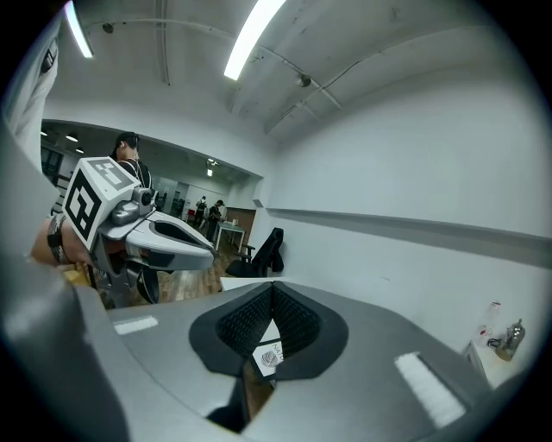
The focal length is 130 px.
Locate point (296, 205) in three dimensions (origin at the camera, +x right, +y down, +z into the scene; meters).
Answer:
(0.337, -0.217, 2.051)

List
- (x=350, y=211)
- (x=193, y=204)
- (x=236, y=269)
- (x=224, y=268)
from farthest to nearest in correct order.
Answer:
(x=193, y=204) → (x=224, y=268) → (x=236, y=269) → (x=350, y=211)

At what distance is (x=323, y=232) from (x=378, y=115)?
1.672m

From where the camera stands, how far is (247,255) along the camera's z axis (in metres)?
1.724

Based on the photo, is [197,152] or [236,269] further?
[197,152]

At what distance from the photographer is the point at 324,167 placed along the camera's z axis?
170.1 cm

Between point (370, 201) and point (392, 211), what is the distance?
0.753 feet

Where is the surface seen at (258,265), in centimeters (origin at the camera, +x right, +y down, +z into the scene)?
(-26.4, 72.8, 191.6)

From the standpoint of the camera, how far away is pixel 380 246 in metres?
1.014

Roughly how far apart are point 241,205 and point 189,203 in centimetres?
254.9

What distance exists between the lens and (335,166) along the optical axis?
1545mm

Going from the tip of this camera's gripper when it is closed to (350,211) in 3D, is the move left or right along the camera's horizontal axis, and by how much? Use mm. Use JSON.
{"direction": "right", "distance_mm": 793}

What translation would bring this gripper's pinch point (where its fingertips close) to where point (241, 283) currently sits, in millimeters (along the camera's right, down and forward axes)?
(-247, 429, 772)

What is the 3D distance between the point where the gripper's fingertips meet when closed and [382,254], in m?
1.363

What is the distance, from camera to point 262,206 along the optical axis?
3117 millimetres

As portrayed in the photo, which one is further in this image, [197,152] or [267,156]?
[267,156]

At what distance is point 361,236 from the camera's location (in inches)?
47.50

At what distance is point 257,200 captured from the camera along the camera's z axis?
3130 millimetres

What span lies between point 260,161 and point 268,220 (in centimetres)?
146.9

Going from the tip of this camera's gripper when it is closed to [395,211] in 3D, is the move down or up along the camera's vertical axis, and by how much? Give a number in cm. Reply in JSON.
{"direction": "up", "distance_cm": 11.5}

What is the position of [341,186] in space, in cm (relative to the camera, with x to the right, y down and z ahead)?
(78.3, -37.1, 139.4)

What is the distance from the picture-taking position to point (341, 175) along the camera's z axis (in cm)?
142.2

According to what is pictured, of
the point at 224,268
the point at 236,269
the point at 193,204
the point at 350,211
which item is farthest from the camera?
the point at 193,204

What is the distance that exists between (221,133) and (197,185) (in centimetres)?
393.6

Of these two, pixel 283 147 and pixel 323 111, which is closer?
pixel 323 111

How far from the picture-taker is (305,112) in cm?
203.4

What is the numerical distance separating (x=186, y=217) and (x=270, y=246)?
5227mm
